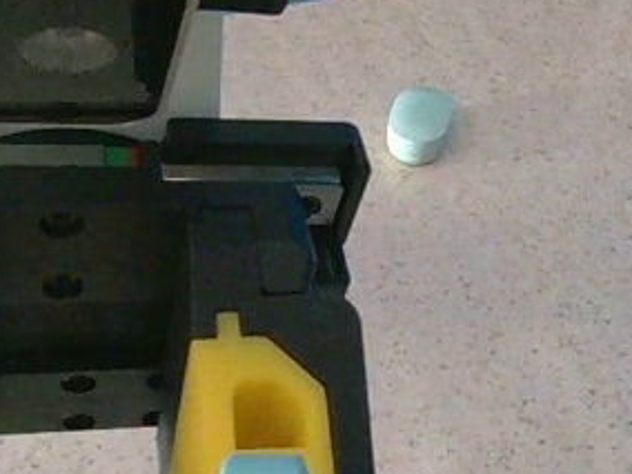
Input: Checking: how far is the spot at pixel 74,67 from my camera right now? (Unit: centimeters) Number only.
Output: 9.7
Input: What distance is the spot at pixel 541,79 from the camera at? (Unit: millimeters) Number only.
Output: 671
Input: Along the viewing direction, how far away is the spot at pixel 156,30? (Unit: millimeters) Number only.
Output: 92
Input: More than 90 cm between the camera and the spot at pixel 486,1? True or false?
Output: false
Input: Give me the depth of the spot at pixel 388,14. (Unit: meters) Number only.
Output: 0.728
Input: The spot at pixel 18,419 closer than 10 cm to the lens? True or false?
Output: false
